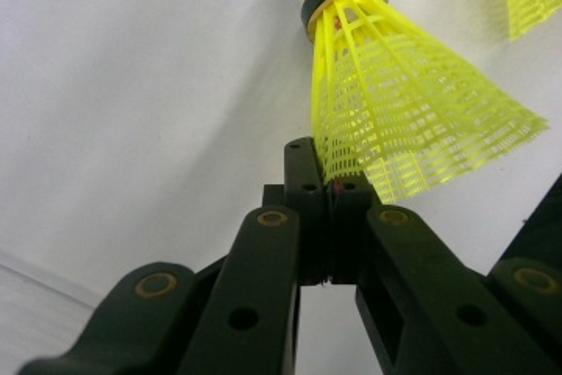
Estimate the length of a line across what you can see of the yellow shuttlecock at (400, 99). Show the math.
Physical size ≈ 4.6 cm
Edge pixels: (347, 173), (440, 44)
Size in pixels = √((440 − 347)² + (173 − 44)²) = 159 px
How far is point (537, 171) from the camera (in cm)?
16.3
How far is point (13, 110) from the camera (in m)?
0.120
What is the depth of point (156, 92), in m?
0.127
